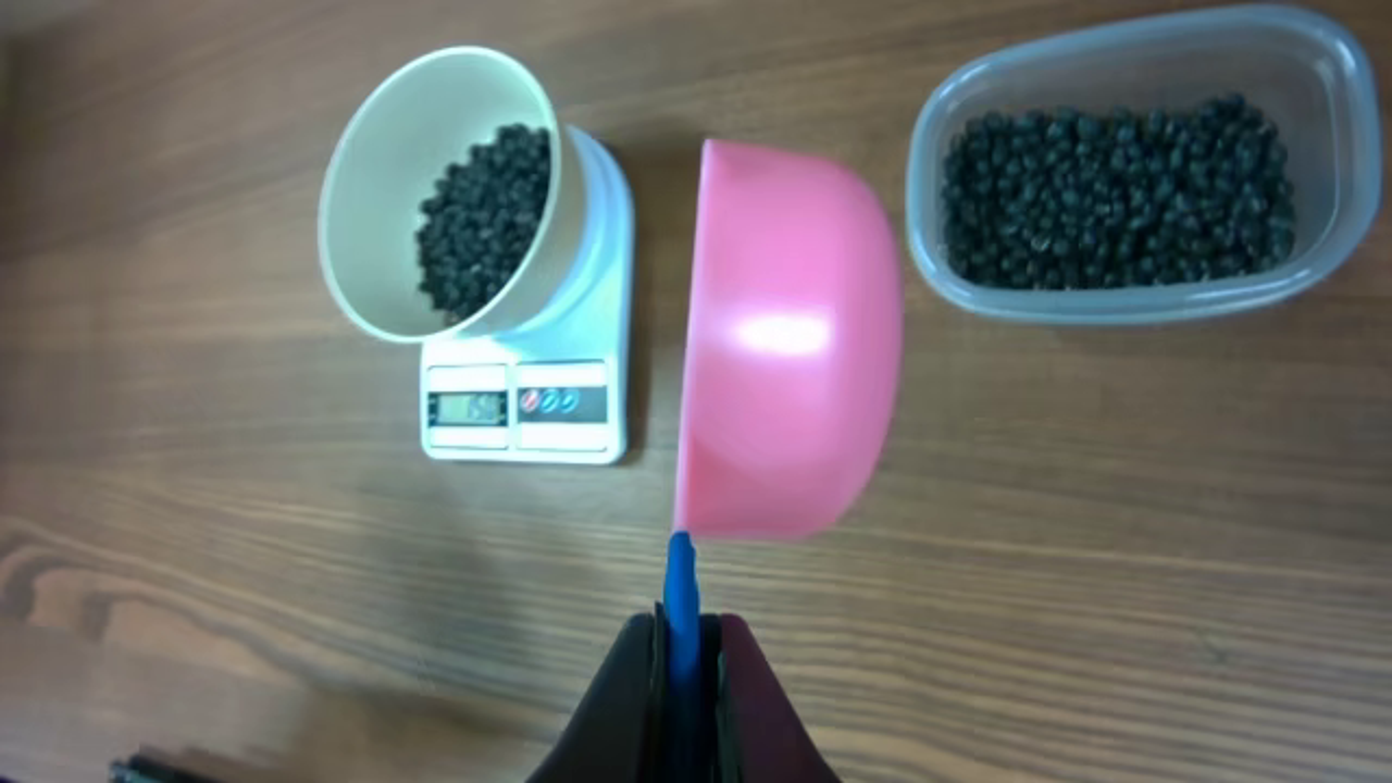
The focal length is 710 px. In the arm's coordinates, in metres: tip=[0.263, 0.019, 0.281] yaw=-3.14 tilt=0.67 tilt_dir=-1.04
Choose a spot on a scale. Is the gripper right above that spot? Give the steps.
Scale: pixel (525, 388)
Going straight down, the gripper lands at: (899, 531)
Offset right in the image ~ -0.223 m
Offset up in the image ~ 0.083 m
Image right, in the arm's axes = (cos(yaw), sin(yaw)) = (cos(-3.14), sin(-3.14)) = (-1.000, -0.002)
Image up, in the arm's axes = (-sin(yaw), cos(yaw)) = (0.002, -1.000)
Move = offset right * image right + offset up * image up = -0.223 * (-1.000, -0.002) + 0.083 * (0.002, -1.000) = (0.223, -0.083) m
New position = tip + move = (0.263, 0.019) + (0.223, -0.083) = (0.486, -0.064) m
Length of the move = sqrt(0.223**2 + (-0.083)**2) = 0.238 m
Lined up (within 0.02 m)? 0.238 >= 0.02, so no
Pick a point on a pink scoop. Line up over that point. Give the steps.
Pink scoop: pixel (794, 329)
Going straight down, the gripper lands at: (899, 531)
Offset right in the image ~ 0.015 m (measured in the arm's xy plane; from this camera angle, the point appears left of the landing spot)
Offset up in the image ~ 0.042 m
Image right, in the arm's axes = (cos(yaw), sin(yaw)) = (cos(-3.14), sin(-3.14)) = (-1.000, -0.002)
Image up, in the arm's axes = (-sin(yaw), cos(yaw)) = (0.002, -1.000)
Move = offset right * image right + offset up * image up = 0.015 * (-1.000, -0.002) + 0.042 * (0.002, -1.000) = (-0.015, -0.042) m
New position = tip + move = (0.263, 0.019) + (-0.015, -0.042) = (0.248, -0.023) m
Length of the move = sqrt((-0.015)**2 + (-0.042)**2) = 0.045 m
Already lined up (within 0.02 m)? 0.045 >= 0.02, so no
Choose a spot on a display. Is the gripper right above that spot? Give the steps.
Display: pixel (475, 409)
Going straight down, the gripper lands at: (899, 531)
Offset right in the image ~ -0.264 m
Offset up in the image ~ 0.070 m
Image right, in the arm's axes = (cos(yaw), sin(yaw)) = (cos(-3.14), sin(-3.14)) = (-1.000, -0.002)
Image up, in the arm's axes = (-sin(yaw), cos(yaw)) = (0.002, -1.000)
Move = offset right * image right + offset up * image up = -0.264 * (-1.000, -0.002) + 0.070 * (0.002, -1.000) = (0.264, -0.069) m
New position = tip + move = (0.263, 0.019) + (0.264, -0.069) = (0.527, -0.050) m
Length of the move = sqrt(0.264**2 + (-0.069)**2) = 0.273 m
Lined up (within 0.02 m)? 0.273 >= 0.02, so no
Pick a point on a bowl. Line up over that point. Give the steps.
Bowl: pixel (1269, 53)
Going straight down, the gripper lands at: (899, 531)
Offset right in the image ~ 0.151 m
Offset up in the image ~ 0.191 m
Image right, in the arm's axes = (cos(yaw), sin(yaw)) = (cos(-3.14), sin(-3.14)) = (-1.000, -0.002)
Image up, in the arm's axes = (-sin(yaw), cos(yaw)) = (0.002, -1.000)
Move = offset right * image right + offset up * image up = 0.151 * (-1.000, -0.002) + 0.191 * (0.002, -1.000) = (-0.151, -0.191) m
New position = tip + move = (0.263, 0.019) + (-0.151, -0.191) = (0.112, -0.172) m
Length of the move = sqrt((-0.151)**2 + (-0.191)**2) = 0.243 m
Already lined up (within 0.02 m)? 0.243 >= 0.02, so no
